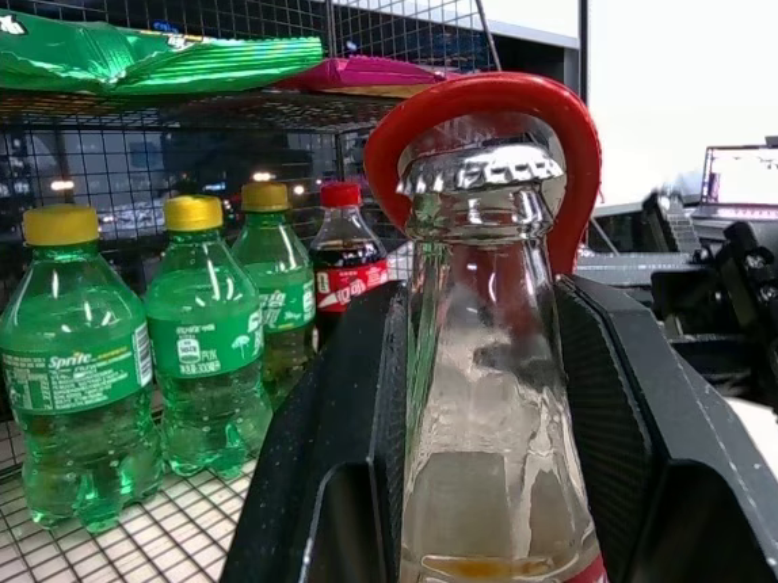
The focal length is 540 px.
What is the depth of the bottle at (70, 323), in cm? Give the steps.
Real size ~ 16.7 cm
Edges: (54, 207), (100, 530)
Size in the image = sqrt((100 - 54)**2 + (530 - 207)**2) = 326 px
Depth = focal length * real size / size in the image = 540 * 16.7 / 326 = 27.7 cm
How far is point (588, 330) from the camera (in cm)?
8.1
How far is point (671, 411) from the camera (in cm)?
6.1
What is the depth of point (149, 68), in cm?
16.8
